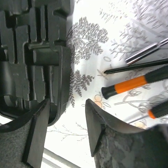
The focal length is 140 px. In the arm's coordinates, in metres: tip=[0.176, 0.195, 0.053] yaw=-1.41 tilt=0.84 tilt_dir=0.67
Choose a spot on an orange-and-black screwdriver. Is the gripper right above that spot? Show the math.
Orange-and-black screwdriver: at (130, 84)
Going straight down, the gripper lands at: (83, 93)
Error right in the image ≈ 0.059 m
Error up in the image ≈ 0.019 m
Image right, in the arm's axes = (cos(yaw), sin(yaw)) = (cos(-1.41), sin(-1.41)) = (0.160, -0.987)
Image up, in the arm's axes = (-sin(yaw), cos(yaw)) = (0.987, 0.160)
Move = error right × image right + error up × image up = 0.059 × (0.160, -0.987) + 0.019 × (0.987, 0.160) = (0.028, -0.055) m
New position = tip + move = (0.176, 0.195) + (0.028, -0.055) = (0.204, 0.140) m
Length of the move = √(0.028² + (-0.055)²) = 0.062 m
Lined up (within 0.02 m)? 0.062 ≥ 0.02, so no
